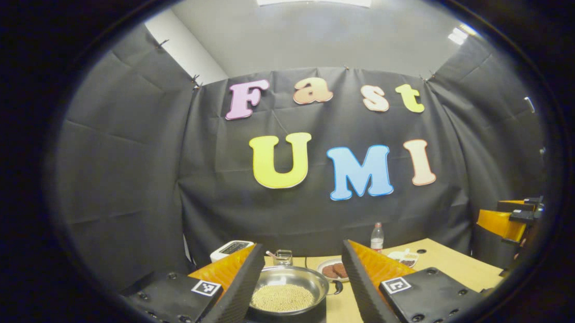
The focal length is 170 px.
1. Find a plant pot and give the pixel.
plant pot not found
2. What's the depth of the pot in this frame?
15.9in
3. How far apart are the surface at <289, 195> and the surface at <325, 222> in real space, point to point?
10.1in
